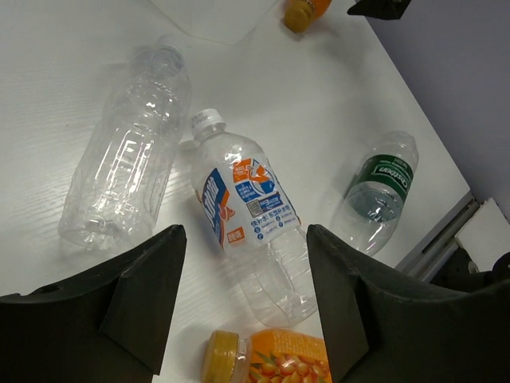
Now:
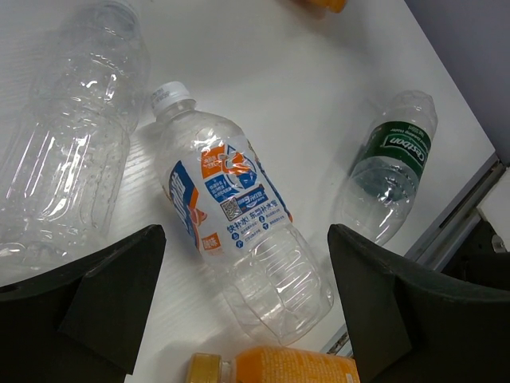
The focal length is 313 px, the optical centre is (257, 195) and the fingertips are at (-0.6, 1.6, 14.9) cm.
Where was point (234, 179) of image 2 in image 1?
[257, 185]
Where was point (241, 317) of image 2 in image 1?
[255, 304]
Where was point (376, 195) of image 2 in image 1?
[367, 213]
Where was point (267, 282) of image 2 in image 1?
[281, 270]
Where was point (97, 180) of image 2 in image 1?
[155, 177]
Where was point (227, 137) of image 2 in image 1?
[253, 153]
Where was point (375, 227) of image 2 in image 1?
[365, 242]
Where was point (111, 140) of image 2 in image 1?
[165, 147]
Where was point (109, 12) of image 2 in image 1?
[164, 53]
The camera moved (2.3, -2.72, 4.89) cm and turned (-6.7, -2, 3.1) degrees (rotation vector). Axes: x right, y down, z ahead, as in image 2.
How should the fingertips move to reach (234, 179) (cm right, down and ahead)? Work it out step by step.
Match in image 1: (257, 185)
Lens distortion: small
Corrected for the turn = (257, 185) rotated by (6.7, 2, -3.1) degrees = (266, 148)
Disparity in x = 266 - 234 = 32 px
Pixels from centre = 266 - 257 = 9 px
Depth = (focal length * move right - pixels from centre * move ahead) / disparity = (313 * 2.3 - 9 * 4.89) / 32 = (719.9 - 44.01) / 32 = 675.89 / 32 = 21.1 cm
Right of the camera = (x - centre x) * depth / focal length = (234 - 257) * 21.1 / 313 = -1.6 cm
Down from the camera = (y - centre y) * depth / focal length = (179 - 195) * 21.1 / 313 = -1.1 cm
Offset = (right, down, depth) - fingertips = (-1.6, -1.1, 21.1) - (-0.6, 1.6, 14.9) = (-1.0, -2.7, 6.2) cm
Between the fingers? no
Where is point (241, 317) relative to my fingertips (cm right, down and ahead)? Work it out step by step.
Match in image 1: (255, 304)
Lens distortion: small
Corrected for the turn = (255, 304) rotated by (6.7, 2, -3.1) degrees = (271, 264)
Disparity in y = 264 - 317 = -53 px
Pixels from centre = 264 - 195 = 69 px
Depth = (focal length * move down - pixels from centre * move ahead) / disparity = (313 * (-2.72) - 69 * 4.89) / (-53) = (-851.36 - 337.41) / (-53) = -1188.77 / (-53) = 22.4 cm
Right of the camera = (x - centre x) * depth / focal length = (241 - 257) * 22.4 / 313 = -1.1 cm
Down from the camera = (y - centre y) * depth / focal length = (317 - 195) * 22.4 / 313 = 8.7 cm
Offset = (right, down, depth) - fingertips = (-1.1, 8.7, 22.4) - (-0.6, 1.6, 14.9) = (-0.5, 7.1, 7.5) cm
Between the fingers? no
